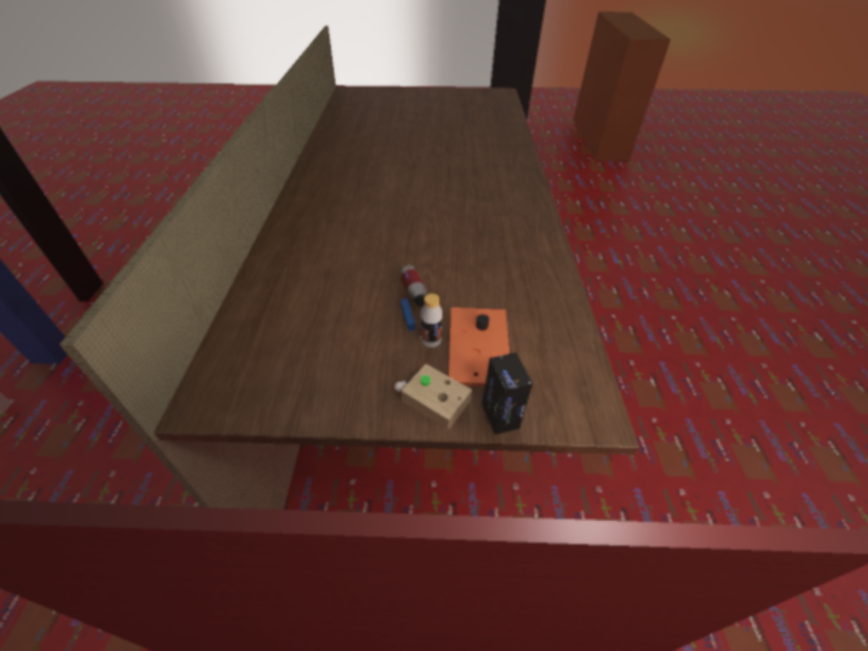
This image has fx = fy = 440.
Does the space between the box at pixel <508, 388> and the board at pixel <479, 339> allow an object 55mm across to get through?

Nope

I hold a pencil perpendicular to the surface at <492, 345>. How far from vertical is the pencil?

Roughly 0 degrees

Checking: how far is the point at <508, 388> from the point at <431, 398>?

Roughly 174mm

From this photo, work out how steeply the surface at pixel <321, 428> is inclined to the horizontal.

Roughly 0 degrees

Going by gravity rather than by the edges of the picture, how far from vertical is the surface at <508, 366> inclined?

Roughly 90 degrees

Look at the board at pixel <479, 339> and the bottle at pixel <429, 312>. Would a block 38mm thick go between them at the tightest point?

Nope

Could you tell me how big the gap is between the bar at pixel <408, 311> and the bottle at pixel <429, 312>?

Roughly 25mm

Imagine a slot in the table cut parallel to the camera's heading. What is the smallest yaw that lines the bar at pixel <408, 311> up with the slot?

Roughly 16 degrees

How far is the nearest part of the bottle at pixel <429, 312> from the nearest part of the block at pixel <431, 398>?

Roughly 77mm

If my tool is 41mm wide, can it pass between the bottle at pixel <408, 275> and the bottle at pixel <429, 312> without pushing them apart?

Yep

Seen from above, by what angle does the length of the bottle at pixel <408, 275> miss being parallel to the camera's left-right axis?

Roughly 71 degrees

